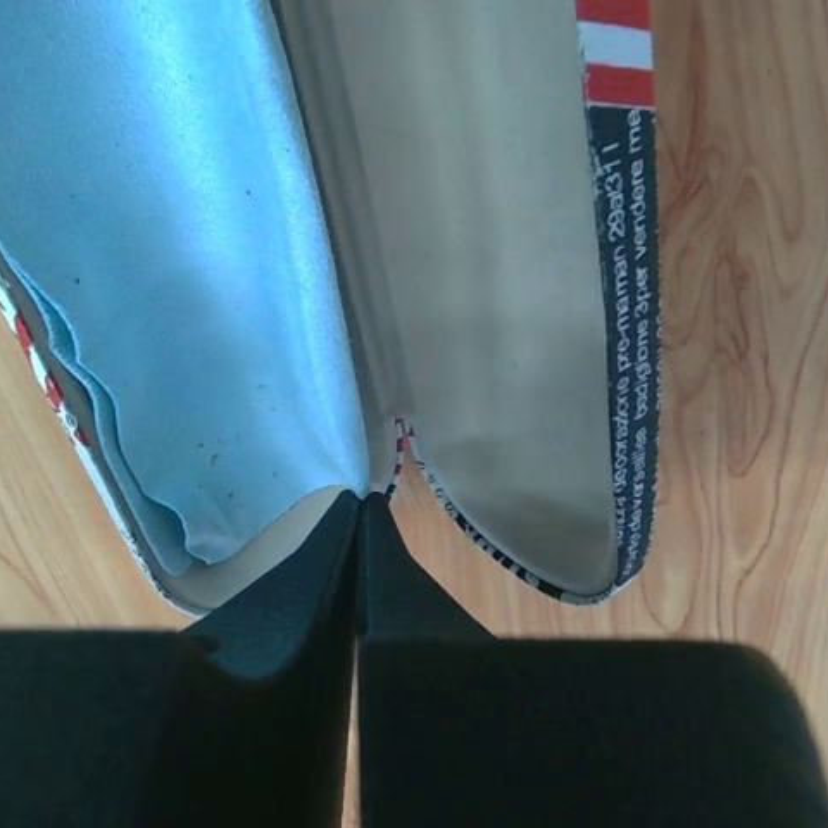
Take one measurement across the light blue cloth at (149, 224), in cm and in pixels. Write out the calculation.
Actual span ≈ 5.0 cm
Opposite edges: (29, 287), (304, 144)
Span in the image = sqrt((304 - 29)^2 + (287 - 144)^2) = 310 px
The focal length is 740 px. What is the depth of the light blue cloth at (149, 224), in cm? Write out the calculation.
Depth = focal length * actual span / span in the image = 740 * 5.0 / 310 = 11.9 cm
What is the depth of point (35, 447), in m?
0.185
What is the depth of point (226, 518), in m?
0.147
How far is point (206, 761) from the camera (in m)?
0.039
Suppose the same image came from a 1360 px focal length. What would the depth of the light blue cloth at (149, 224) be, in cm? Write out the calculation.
Depth = focal length * actual span / span in the image = 1360 * 5.0 / 310 = 21.9 cm
